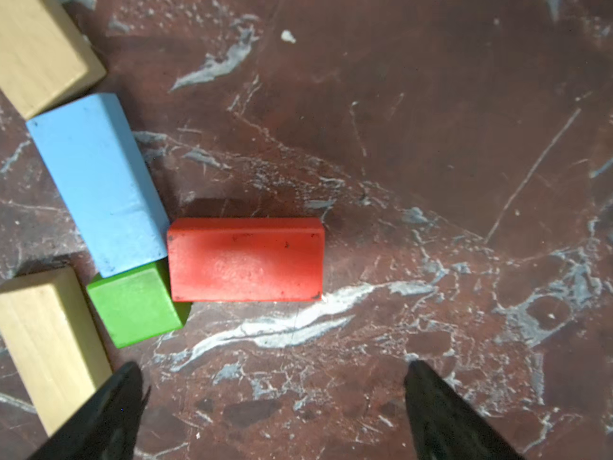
<question>Need depth of the red block near (237,260) from the camera. Answer in m.</question>
<answer>~0.126 m</answer>
<question>How wide does the hand have to open to take the red block near (237,260) in m?</question>
<answer>~0.031 m</answer>
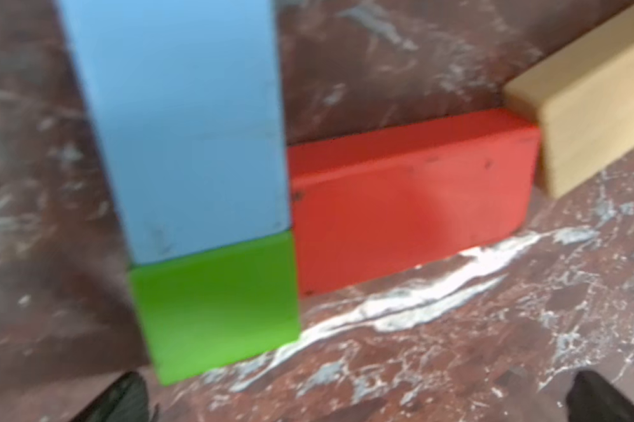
<question>Need depth of the green cube near (216,302) from the camera. Answer in m.</question>
<answer>~0.084 m</answer>
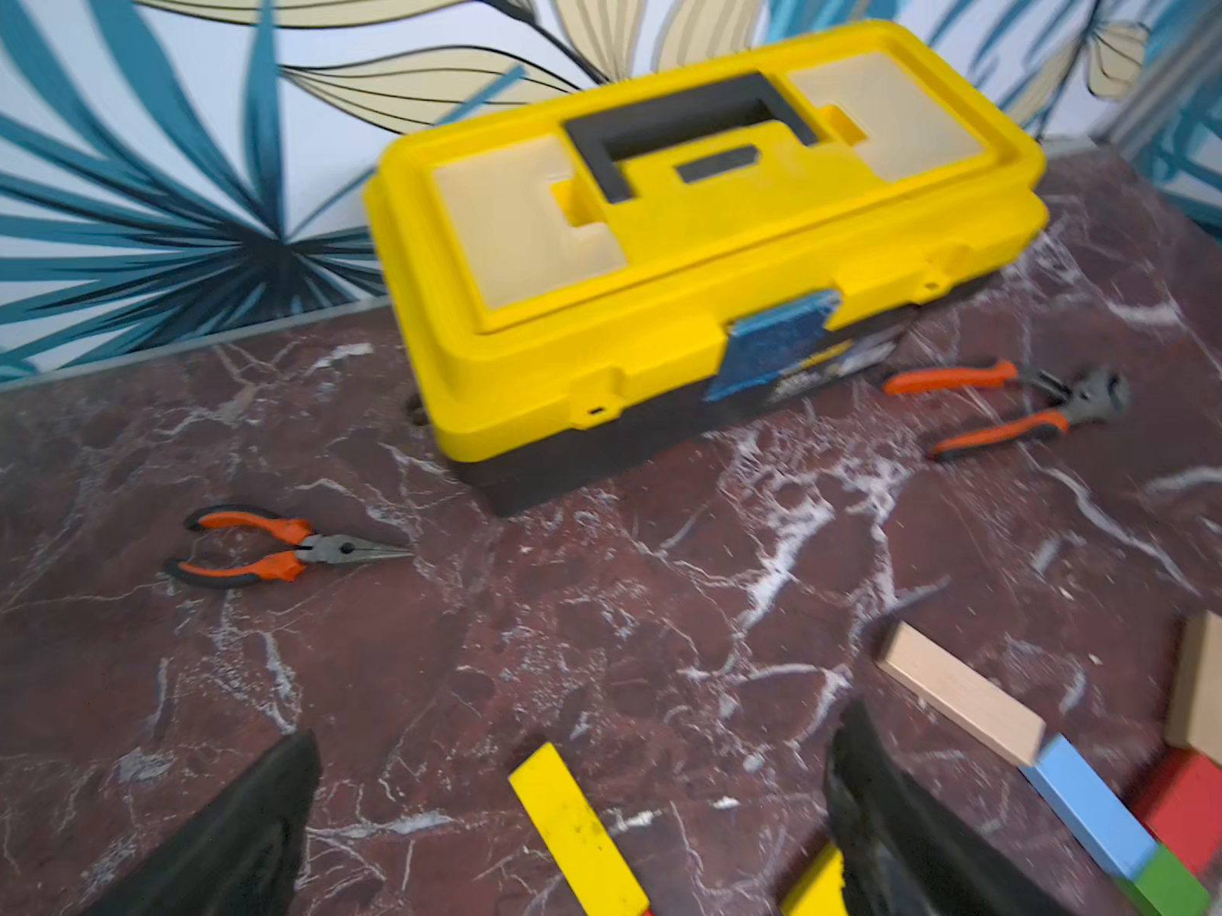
<question>Need depth of the light-blue block near (1073,788) from the camera. Answer in m.</question>
<answer>~0.297 m</answer>
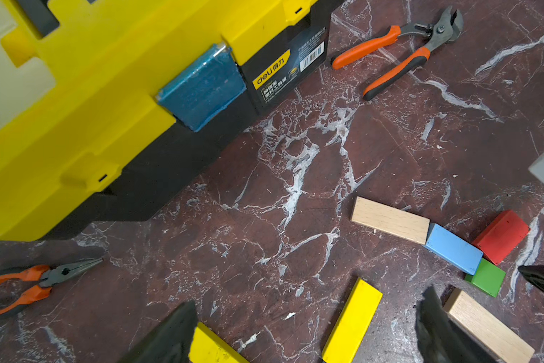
<question>Need depth of the light-blue block near (446,245) from the camera. Answer in m.</question>
<answer>~0.281 m</answer>
